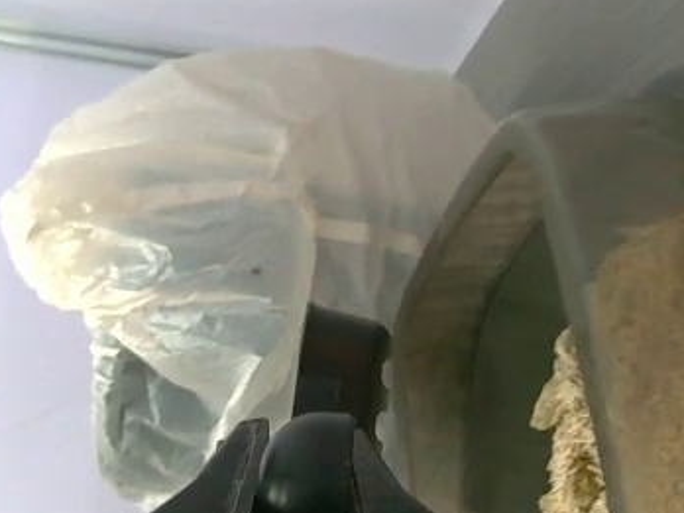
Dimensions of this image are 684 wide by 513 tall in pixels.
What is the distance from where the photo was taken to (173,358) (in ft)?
1.17

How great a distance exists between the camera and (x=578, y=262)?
216mm

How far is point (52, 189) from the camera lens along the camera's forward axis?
0.33m

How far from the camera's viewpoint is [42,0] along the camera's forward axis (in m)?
0.88

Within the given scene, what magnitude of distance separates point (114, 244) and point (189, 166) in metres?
0.05

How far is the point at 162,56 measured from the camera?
96.2cm

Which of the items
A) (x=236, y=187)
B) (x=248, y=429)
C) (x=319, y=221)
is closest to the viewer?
(x=248, y=429)

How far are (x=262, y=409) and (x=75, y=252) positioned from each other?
117 mm

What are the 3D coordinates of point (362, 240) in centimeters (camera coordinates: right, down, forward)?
(1.0, -0.7, 39.6)

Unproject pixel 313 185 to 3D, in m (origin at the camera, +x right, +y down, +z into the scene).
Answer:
(-0.014, -0.033, 0.373)

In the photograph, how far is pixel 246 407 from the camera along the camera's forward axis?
36.6 cm

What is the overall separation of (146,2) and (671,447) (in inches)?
31.60

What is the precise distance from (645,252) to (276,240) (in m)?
0.17

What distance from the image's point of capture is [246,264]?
0.33 metres

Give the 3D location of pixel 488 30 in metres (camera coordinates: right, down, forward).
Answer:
(0.140, -0.215, 0.775)

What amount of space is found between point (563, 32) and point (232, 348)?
1.177 feet

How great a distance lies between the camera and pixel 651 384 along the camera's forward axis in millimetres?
194

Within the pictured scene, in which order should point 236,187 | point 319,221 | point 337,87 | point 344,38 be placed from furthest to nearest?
1. point 344,38
2. point 337,87
3. point 319,221
4. point 236,187

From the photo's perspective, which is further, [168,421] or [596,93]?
[596,93]

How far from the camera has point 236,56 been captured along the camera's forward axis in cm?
41.6

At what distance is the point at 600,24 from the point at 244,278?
30.3 cm

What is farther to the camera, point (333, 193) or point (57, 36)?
point (57, 36)
